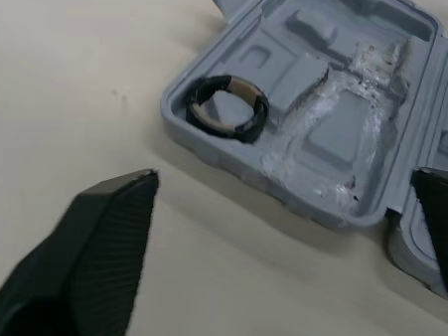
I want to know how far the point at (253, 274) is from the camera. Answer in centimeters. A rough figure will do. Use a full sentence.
The distance between the lens and the point at (253, 274) is 17 cm.
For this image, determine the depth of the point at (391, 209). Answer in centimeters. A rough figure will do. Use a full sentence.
In camera coordinates, the point at (391, 209) has a depth of 18 cm.
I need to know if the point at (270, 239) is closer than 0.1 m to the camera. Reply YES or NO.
NO
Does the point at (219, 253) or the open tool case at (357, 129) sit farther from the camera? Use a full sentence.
For the point at (219, 253) versus the open tool case at (357, 129), the deeper object is the open tool case at (357, 129).
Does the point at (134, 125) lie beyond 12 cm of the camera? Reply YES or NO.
YES
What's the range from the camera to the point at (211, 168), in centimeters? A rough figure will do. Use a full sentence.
The point at (211, 168) has a depth from the camera of 20 cm.
